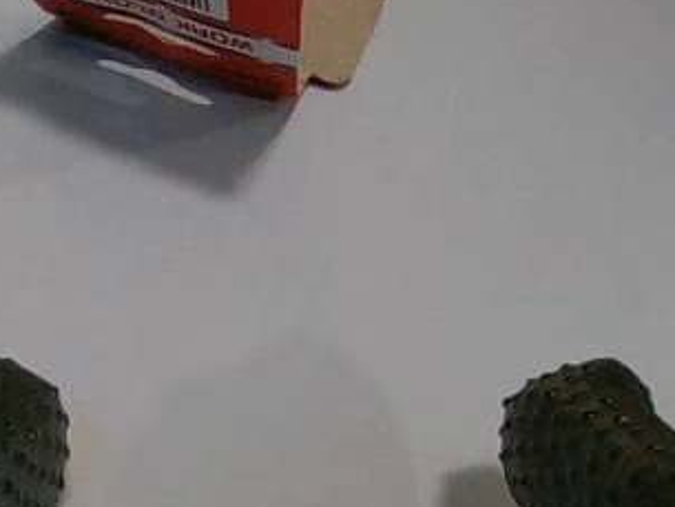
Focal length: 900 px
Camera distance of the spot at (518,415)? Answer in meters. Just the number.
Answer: 0.103
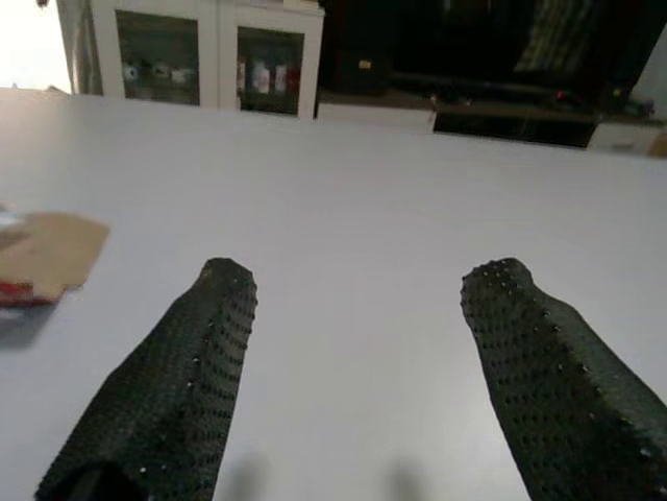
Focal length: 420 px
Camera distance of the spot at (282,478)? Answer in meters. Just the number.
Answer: 0.159
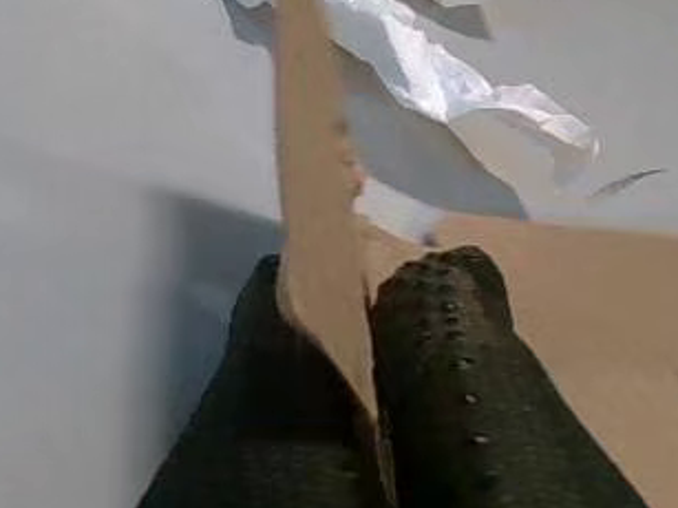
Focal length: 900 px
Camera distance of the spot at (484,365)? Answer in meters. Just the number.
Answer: 0.071
